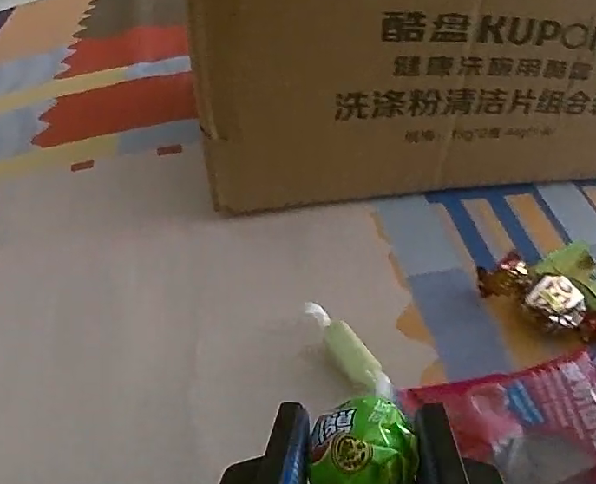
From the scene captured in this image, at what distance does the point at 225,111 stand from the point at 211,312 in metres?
0.077

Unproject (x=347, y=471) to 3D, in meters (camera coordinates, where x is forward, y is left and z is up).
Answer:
(0.098, -0.009, -0.045)

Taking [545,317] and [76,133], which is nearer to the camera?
[545,317]

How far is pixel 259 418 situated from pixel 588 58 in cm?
19.6

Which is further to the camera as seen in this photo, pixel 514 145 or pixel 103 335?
pixel 514 145

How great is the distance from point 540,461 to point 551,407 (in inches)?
0.78

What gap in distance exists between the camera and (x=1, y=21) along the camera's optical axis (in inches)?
18.48

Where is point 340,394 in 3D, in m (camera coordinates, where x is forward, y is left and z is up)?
(0.180, -0.014, -0.053)

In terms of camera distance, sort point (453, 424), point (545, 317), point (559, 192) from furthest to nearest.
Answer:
point (559, 192)
point (545, 317)
point (453, 424)

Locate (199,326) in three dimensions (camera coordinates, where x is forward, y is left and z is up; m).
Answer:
(0.203, 0.038, -0.032)

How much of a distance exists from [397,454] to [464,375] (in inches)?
3.71

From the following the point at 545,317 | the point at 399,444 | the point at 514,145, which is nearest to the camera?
the point at 399,444

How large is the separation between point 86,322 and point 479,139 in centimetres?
18.4

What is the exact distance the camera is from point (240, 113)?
197 millimetres

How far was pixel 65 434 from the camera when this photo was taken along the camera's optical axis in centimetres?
17.1

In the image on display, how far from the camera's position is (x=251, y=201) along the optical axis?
0.763ft

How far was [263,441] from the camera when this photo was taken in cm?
16.9

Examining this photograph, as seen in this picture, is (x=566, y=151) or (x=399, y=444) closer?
(x=399, y=444)

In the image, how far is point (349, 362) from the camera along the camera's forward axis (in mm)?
178

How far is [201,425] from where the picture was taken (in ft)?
0.572

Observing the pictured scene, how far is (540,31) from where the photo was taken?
0.183 metres

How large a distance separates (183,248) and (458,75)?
136mm

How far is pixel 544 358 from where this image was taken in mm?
186
